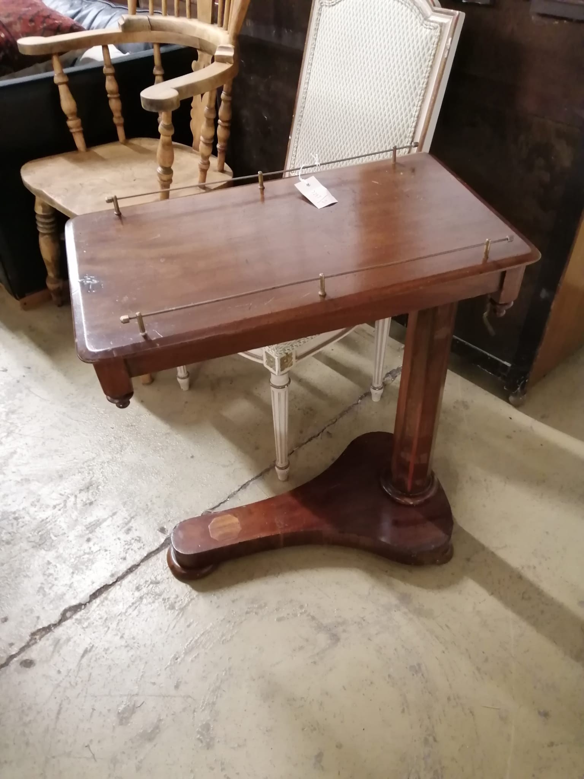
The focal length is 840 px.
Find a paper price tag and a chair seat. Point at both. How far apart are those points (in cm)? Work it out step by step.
Paper price tag: at (315, 192), depth ≈ 155.4 cm
Chair seat: at (110, 175), depth ≈ 209.3 cm
Difference across the image ≈ 52.5 cm
Depth difference = 209.3 − 155.4 = 53.9 cm
Distance = √(difference across the image² + depth difference²) = √(52.5² + 53.9²) = 75.2 cm
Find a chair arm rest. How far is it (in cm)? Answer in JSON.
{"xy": [133, 34], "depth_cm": 208.9}
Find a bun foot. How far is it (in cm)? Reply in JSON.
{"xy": [187, 571], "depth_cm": 174.7}
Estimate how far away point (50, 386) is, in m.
2.215
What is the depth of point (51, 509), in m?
1.904
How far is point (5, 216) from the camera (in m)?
2.227
